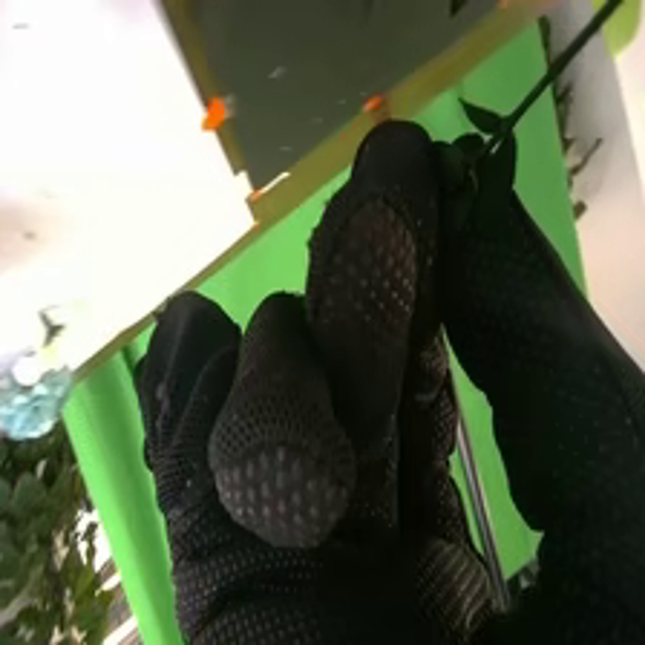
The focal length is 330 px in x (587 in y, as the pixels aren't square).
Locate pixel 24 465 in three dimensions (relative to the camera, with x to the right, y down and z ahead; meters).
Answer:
(-1.998, 0.540, 2.142)

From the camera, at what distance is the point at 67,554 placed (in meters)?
2.282

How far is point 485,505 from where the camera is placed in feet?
1.555

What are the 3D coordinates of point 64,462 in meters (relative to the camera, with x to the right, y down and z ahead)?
(-1.812, 0.554, 2.239)

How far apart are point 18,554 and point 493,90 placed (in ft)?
10.232

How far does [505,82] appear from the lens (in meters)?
1.313

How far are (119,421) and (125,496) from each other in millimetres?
155

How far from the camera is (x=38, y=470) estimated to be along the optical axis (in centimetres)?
217.1

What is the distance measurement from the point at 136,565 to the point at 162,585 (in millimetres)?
101

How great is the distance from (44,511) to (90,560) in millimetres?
383

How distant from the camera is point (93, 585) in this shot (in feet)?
7.607

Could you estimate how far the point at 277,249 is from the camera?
124.1cm

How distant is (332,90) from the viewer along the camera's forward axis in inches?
8.69

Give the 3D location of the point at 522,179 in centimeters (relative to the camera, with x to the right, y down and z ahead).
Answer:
(80.1, -32.1, 131.2)

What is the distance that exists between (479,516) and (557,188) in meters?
1.201

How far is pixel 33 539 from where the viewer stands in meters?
2.142

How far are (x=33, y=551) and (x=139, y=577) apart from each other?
163.7 cm

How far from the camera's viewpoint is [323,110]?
23.6 cm
